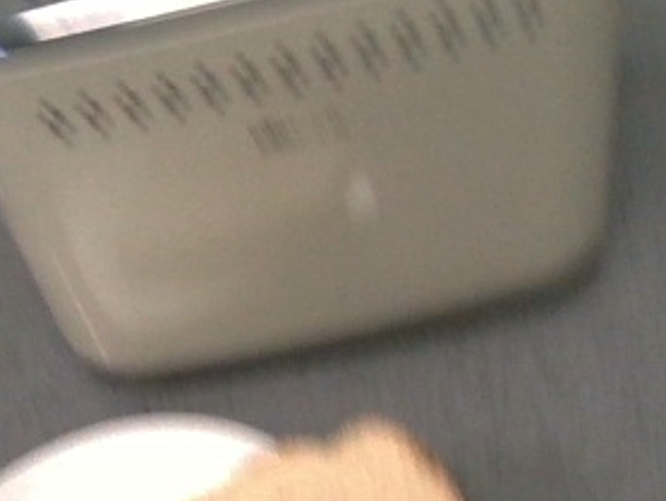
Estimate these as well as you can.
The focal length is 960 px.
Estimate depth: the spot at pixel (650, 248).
45 centimeters

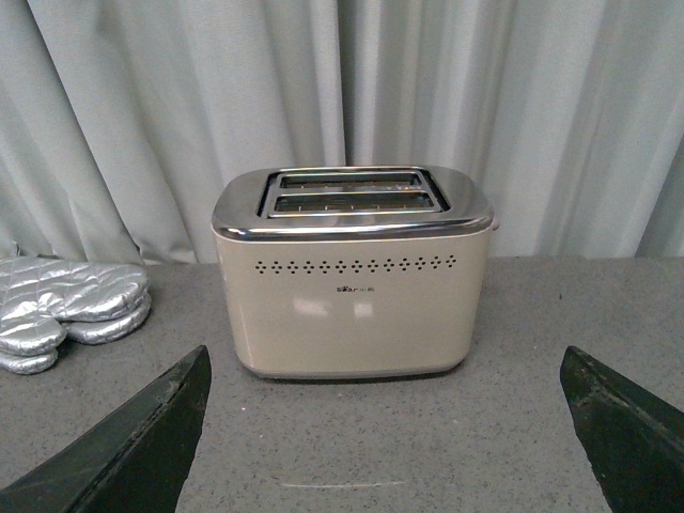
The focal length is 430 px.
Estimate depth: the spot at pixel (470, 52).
51 centimeters

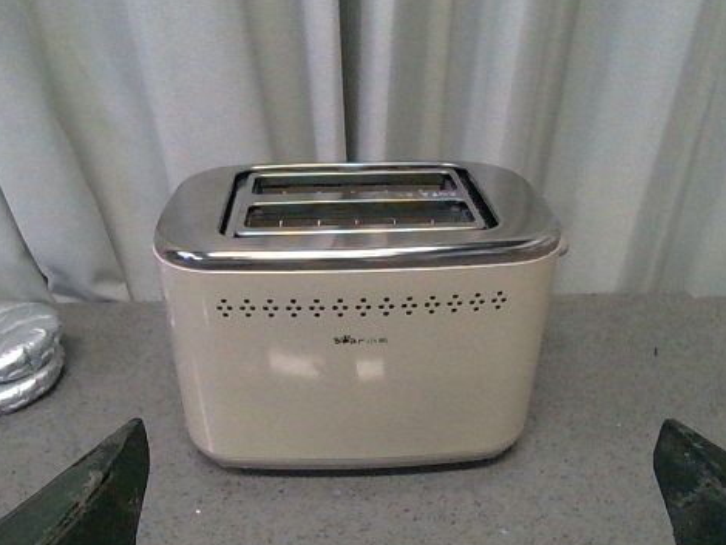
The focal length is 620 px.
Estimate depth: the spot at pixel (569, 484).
43 centimeters

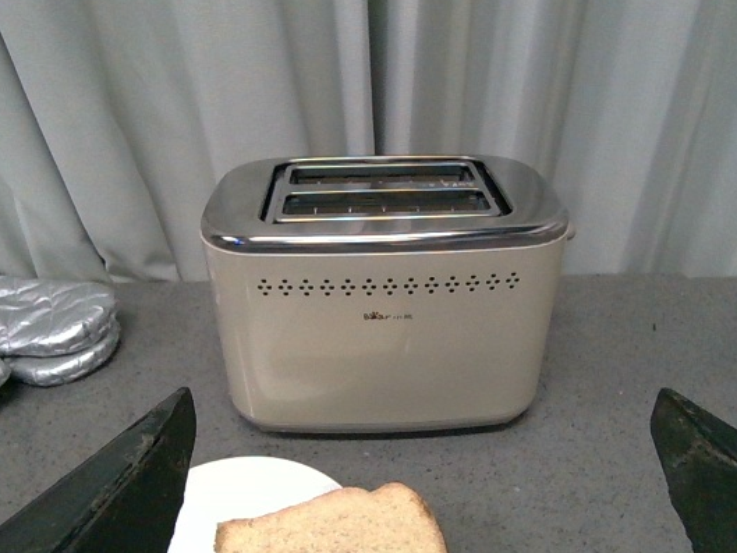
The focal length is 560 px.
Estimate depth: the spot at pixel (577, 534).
37 centimeters

